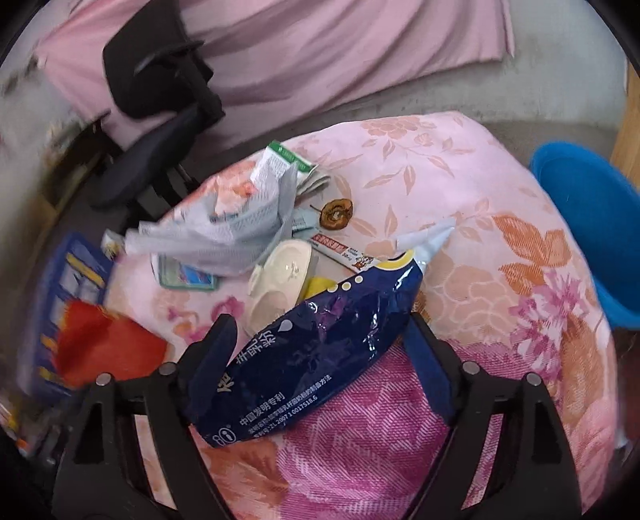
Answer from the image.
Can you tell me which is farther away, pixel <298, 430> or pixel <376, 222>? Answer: pixel <376, 222>
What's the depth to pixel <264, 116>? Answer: approximately 82.2 cm
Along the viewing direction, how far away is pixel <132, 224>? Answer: approximately 110.3 cm
